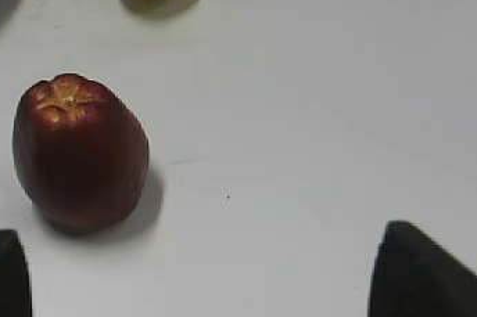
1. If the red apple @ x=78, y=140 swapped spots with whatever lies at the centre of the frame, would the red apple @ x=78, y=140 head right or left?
right
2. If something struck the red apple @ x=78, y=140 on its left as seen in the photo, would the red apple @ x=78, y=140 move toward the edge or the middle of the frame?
the middle
